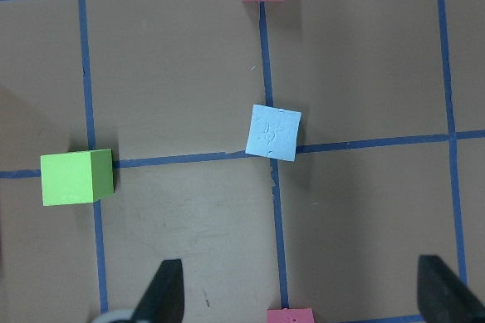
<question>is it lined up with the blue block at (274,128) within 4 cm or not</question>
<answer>Yes</answer>
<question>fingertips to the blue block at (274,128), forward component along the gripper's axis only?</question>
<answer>298 mm</answer>
